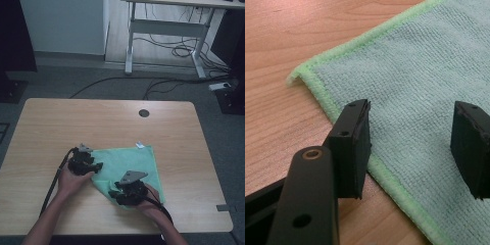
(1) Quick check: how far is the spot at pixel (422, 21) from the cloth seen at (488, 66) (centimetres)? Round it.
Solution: 5cm
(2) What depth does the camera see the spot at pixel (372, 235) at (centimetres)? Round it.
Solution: 9cm
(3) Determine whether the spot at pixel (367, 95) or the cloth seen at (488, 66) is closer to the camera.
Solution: The spot at pixel (367, 95)
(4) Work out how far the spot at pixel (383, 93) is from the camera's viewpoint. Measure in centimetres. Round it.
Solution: 11cm
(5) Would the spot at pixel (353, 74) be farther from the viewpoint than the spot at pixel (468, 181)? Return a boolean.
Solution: True
